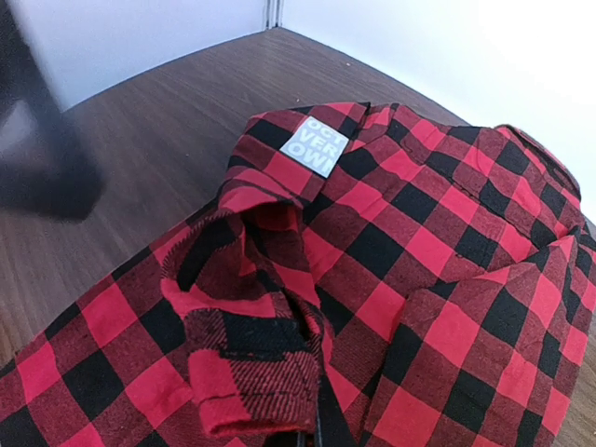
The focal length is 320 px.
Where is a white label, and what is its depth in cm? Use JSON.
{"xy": [318, 144], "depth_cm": 31.3}
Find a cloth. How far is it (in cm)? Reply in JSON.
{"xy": [419, 281], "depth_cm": 24.9}
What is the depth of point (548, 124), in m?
0.349
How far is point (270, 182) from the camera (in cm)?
25.3
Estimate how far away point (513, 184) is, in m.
0.314
